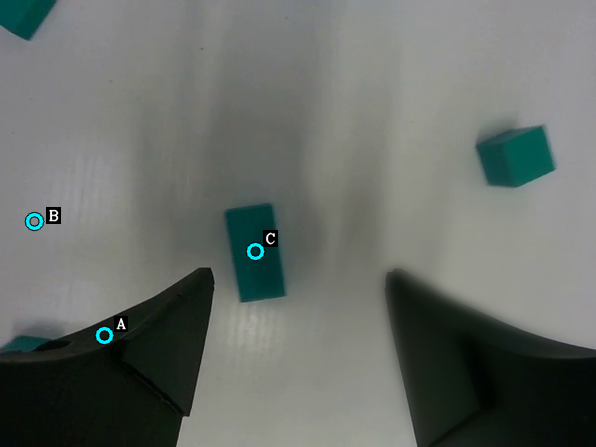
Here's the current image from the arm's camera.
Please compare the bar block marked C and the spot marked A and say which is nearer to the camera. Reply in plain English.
Measured from the camera, the closer of the bar block marked C and the spot marked A is the spot marked A.
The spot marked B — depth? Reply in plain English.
In camera coordinates, the spot marked B has a depth of 18.6 cm.
